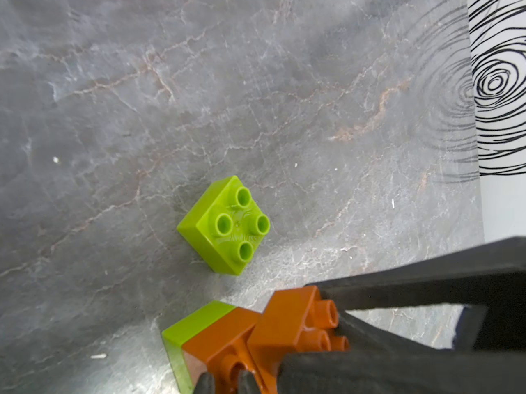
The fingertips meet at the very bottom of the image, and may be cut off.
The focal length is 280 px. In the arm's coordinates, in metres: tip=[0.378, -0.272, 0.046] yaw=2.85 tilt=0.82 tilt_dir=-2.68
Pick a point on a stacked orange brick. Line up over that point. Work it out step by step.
Stacked orange brick: pixel (217, 346)
Spot straight below the gripper: (188, 365)
Offset right in the picture ≈ 0.001 m
Offset up in the picture ≈ 0.012 m
Picture right, in the arm's axes = (cos(yaw), sin(yaw)) = (cos(2.85), sin(2.85)) = (-0.958, 0.287)
Picture up, in the arm's axes = (-sin(yaw), cos(yaw)) = (-0.287, -0.958)
Move = offset right × picture right + offset up × picture up = 0.001 × (-0.958, 0.287) + 0.012 × (-0.287, -0.958) = (-0.004, -0.011) m
Target = tip + move = (0.378, -0.272) + (-0.004, -0.011) = (0.374, -0.283) m
Distance to move = √((-0.004)² + (-0.011)²) = 0.012 m
Lined up before the move (within 0.02 m)? 0.012 < 0.02, so yes
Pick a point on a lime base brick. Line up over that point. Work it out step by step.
Lime base brick: pixel (194, 324)
Spot straight below the gripper: (188, 365)
Offset right in the picture ≈ 0.005 m
Offset up in the picture ≈ 0.013 m
Picture right, in the arm's axes = (cos(yaw), sin(yaw)) = (cos(2.85), sin(2.85)) = (-0.958, 0.287)
Picture up, in the arm's axes = (-sin(yaw), cos(yaw)) = (-0.287, -0.958)
Move = offset right × picture right + offset up × picture up = 0.005 × (-0.958, 0.287) + 0.013 × (-0.287, -0.958) = (-0.009, -0.011) m
Target = tip + move = (0.378, -0.272) + (-0.009, -0.011) = (0.369, -0.283) m
Distance to move = √((-0.009)² + (-0.011)²) = 0.014 m
Lined up before the move (within 0.02 m)? 0.014 < 0.02, so yes
